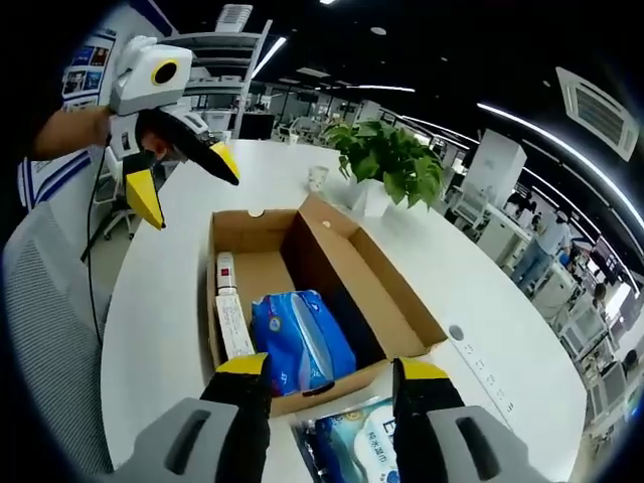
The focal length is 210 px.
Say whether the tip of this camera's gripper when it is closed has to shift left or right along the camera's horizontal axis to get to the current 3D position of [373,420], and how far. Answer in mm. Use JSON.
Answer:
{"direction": "right", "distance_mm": 27}

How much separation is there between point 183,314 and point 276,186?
537 millimetres

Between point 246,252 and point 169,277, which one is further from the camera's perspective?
point 246,252

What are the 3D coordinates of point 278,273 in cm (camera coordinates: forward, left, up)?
(35.8, 9.3, -2.5)

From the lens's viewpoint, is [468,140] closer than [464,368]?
No

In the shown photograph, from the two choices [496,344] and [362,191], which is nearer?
[496,344]

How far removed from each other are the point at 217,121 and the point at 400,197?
6.775ft

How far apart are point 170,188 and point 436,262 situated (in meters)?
0.836

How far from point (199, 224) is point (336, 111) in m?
6.567

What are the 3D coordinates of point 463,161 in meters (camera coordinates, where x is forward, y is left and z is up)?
(4.511, -3.533, 2.629)

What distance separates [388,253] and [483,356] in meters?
0.336

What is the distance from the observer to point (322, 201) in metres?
0.388

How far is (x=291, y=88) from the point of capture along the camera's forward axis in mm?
4629

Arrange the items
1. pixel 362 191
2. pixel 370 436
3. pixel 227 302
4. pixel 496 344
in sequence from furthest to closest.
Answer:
pixel 362 191 → pixel 496 344 → pixel 227 302 → pixel 370 436

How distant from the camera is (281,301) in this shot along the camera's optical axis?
240mm

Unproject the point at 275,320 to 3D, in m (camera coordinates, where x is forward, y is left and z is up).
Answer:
(0.222, 0.063, -0.068)

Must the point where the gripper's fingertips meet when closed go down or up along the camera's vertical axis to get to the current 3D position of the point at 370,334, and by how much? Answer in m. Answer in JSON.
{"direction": "down", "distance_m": 0.023}

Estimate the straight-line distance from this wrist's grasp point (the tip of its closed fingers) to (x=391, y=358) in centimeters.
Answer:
8.5

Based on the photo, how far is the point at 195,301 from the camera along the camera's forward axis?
263 millimetres

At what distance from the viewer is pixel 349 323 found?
0.782ft

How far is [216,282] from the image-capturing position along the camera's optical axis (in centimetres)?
27.4

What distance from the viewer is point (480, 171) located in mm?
3963

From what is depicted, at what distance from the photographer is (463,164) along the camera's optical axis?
453.4cm

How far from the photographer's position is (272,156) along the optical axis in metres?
1.003

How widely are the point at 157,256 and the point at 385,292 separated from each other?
1.426 ft

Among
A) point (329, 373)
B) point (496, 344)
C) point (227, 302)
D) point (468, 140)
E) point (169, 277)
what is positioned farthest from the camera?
point (468, 140)

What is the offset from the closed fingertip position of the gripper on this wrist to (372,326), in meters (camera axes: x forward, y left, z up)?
(0.083, -0.031, -0.015)
